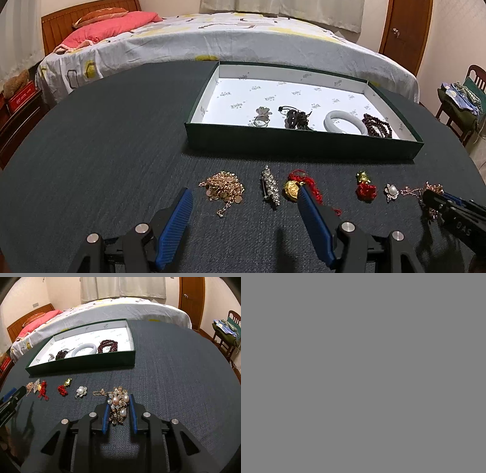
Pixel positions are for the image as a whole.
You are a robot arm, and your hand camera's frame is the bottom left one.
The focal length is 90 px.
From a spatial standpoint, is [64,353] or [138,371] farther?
[64,353]

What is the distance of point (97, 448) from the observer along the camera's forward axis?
88mm

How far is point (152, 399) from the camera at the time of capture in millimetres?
129

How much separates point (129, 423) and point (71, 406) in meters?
0.096

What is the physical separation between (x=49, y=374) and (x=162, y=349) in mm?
296

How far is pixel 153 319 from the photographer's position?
43.8 cm

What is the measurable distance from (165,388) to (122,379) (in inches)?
2.95

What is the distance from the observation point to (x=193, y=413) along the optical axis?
10.2 centimetres

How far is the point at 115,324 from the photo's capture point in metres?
0.299

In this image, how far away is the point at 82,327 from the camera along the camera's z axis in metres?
0.300

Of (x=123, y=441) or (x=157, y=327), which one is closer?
(x=123, y=441)

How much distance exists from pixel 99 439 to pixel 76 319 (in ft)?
2.000

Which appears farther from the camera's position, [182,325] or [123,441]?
[182,325]

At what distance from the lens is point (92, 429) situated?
0.204 ft

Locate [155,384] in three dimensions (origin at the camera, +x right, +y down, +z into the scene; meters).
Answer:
(0.058, 0.017, 0.146)

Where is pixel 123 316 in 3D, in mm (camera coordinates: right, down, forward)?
(18, -320, 443)

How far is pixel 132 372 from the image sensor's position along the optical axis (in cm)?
16.8

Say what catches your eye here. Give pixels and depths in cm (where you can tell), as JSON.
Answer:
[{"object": "dark pendant", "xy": [60, 354], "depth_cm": 21.8}, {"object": "white bangle", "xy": [84, 349]}, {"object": "pearl flower", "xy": [81, 391], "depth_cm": 14.2}, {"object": "gold pearl brooch", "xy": [119, 404], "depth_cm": 11.5}, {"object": "green box", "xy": [81, 364], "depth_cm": 16.9}, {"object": "red knot charm", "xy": [62, 389], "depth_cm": 14.1}]
